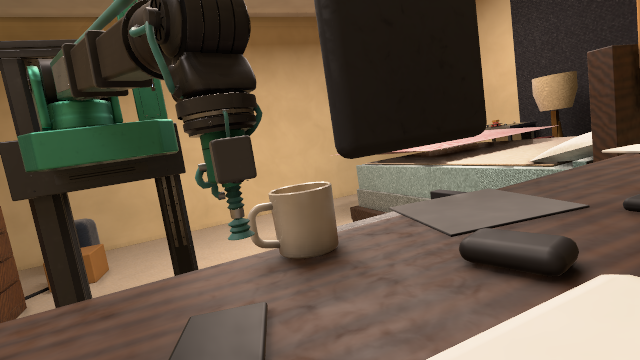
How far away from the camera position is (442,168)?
2.40 metres

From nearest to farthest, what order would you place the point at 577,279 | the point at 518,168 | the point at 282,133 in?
the point at 577,279, the point at 518,168, the point at 282,133

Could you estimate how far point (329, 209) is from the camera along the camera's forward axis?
0.47m

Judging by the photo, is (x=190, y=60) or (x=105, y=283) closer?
(x=190, y=60)

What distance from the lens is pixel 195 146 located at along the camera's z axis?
441.2 cm

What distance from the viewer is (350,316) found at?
300 millimetres

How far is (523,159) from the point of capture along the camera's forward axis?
6.772ft

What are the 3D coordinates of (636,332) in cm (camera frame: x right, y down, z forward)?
(8.6, 4.1, 9.4)

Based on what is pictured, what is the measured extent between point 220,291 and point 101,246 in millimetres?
3406

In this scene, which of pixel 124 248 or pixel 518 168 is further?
pixel 124 248

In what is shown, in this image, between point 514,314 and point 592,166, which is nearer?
point 514,314

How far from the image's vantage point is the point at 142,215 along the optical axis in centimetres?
420.8

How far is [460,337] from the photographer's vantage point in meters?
0.25

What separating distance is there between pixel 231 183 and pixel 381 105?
2.189 feet

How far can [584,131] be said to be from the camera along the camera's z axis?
3631 millimetres

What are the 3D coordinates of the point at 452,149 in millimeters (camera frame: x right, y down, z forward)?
(1328, -306, 3479)

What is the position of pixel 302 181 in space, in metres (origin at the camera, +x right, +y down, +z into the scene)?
(-0.253, 0.022, 5.013)

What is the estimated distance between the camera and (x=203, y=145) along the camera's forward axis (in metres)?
0.30

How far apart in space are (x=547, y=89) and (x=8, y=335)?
3.92 m

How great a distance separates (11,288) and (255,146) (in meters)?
2.90

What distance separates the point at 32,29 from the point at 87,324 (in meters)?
4.71

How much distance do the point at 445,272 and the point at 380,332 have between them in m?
0.12

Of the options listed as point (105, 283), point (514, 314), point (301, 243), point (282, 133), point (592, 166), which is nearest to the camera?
point (514, 314)
